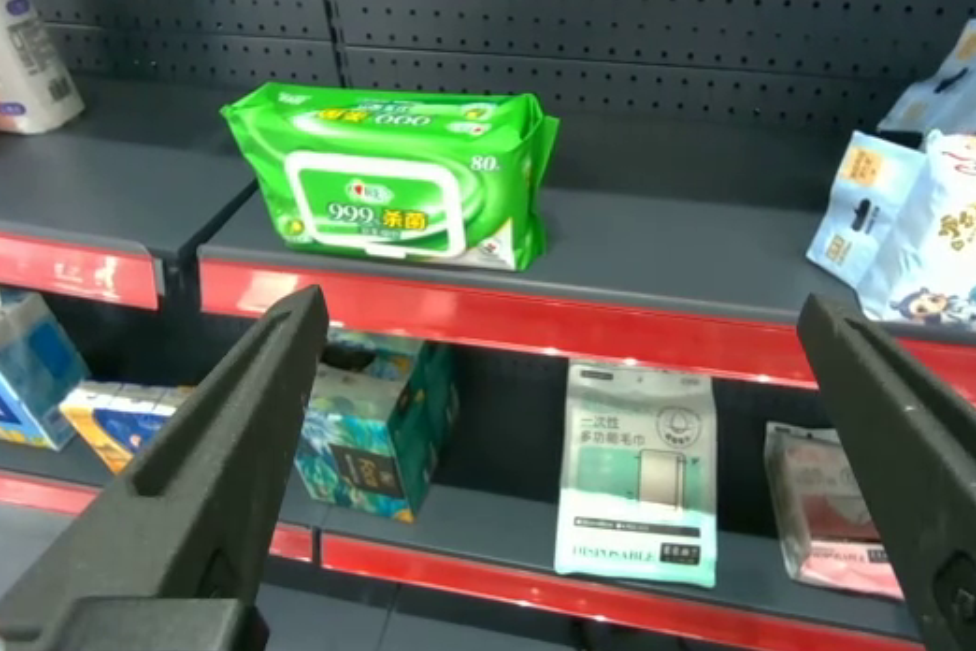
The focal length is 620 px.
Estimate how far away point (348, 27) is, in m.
0.63
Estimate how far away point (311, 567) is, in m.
1.06
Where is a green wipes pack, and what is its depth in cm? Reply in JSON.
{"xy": [399, 171], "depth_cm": 37.5}
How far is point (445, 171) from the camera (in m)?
0.37
